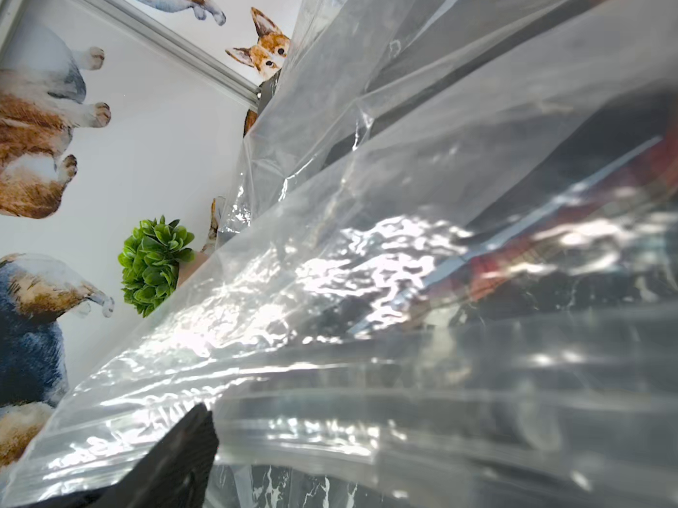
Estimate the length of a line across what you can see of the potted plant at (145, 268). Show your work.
Actual size ≈ 12.4 cm
Endpoints: (123, 294), (182, 226)
Size in the image = √((182 − 123)² + (294 − 226)²) = 90 px
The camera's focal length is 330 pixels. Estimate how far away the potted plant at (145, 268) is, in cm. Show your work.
Distance = focal length × actual size / size in the image = 330 × 12.4 / 90 = 45.5 cm
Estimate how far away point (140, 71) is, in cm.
64.7
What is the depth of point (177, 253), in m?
0.462
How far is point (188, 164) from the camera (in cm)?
69.1
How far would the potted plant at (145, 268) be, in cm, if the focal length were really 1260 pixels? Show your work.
Distance = focal length × actual size / size in the image = 1260 × 12.4 / 90 = 173.6 cm
